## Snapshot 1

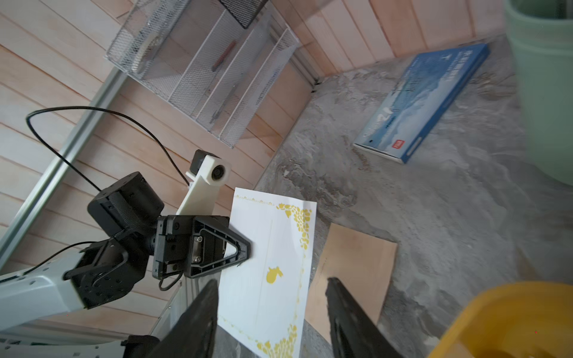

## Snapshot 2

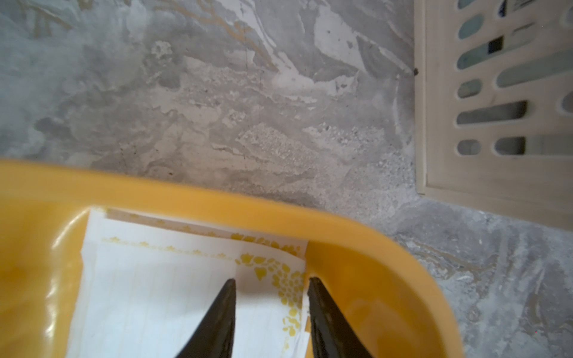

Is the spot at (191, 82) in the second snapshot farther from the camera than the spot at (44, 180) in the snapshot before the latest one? No
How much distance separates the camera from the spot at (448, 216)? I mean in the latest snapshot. About 125 mm
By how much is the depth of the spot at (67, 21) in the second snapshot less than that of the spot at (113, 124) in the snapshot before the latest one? 416 mm
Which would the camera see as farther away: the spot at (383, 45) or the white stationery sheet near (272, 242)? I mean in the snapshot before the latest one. The spot at (383, 45)
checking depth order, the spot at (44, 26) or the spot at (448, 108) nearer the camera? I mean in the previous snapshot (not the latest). The spot at (448, 108)
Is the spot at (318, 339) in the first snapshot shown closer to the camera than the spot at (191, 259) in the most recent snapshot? No
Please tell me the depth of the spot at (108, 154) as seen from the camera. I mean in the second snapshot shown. About 97 mm
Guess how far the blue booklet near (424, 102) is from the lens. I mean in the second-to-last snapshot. About 298 mm
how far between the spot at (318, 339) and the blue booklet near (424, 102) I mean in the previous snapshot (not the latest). About 352 mm
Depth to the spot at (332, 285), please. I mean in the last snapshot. About 102 mm
